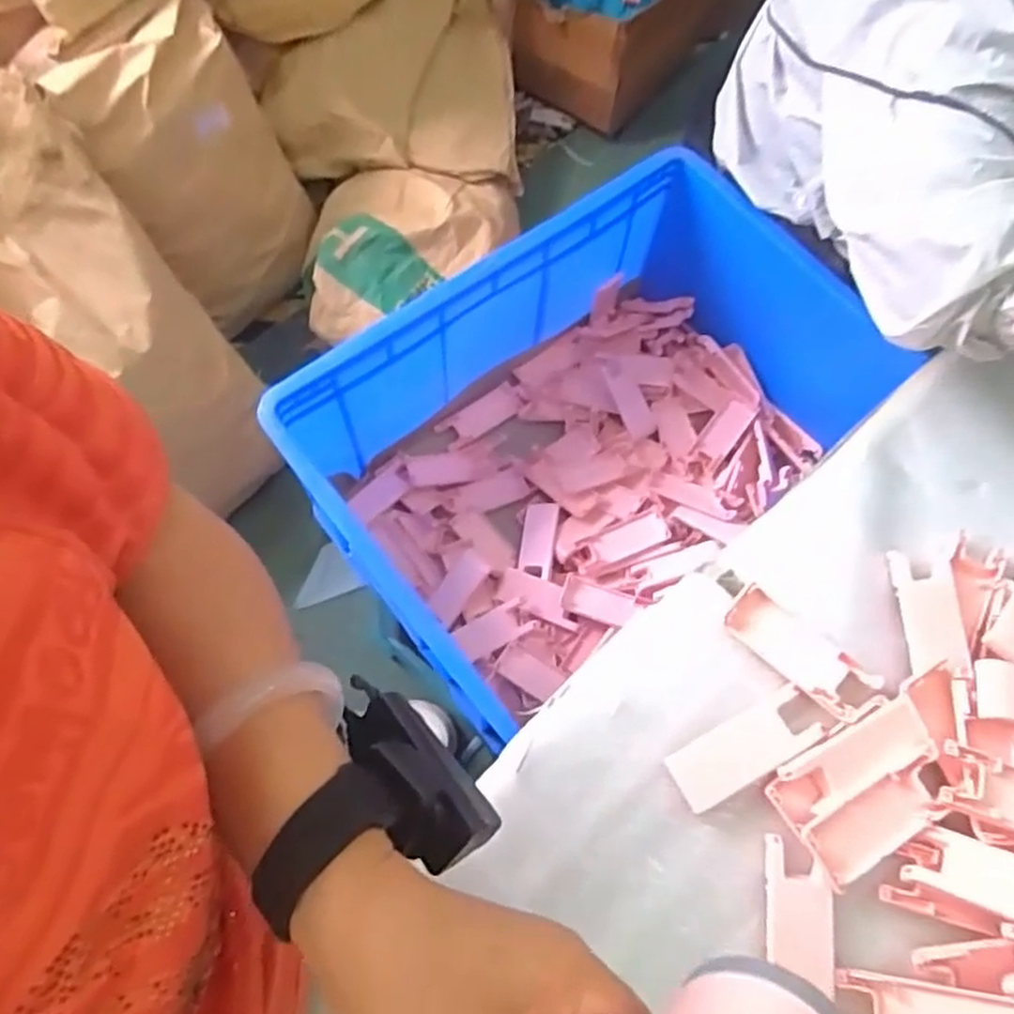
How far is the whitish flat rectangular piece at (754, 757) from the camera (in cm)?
48.3
